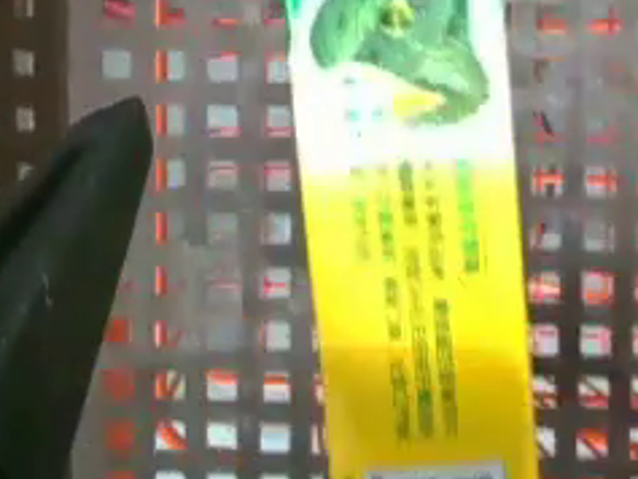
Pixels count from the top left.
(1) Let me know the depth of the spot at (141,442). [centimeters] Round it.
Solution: 20 cm
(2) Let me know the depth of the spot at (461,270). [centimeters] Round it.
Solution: 14 cm
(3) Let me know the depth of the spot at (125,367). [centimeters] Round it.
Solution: 20 cm
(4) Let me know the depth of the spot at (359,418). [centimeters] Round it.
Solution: 14 cm
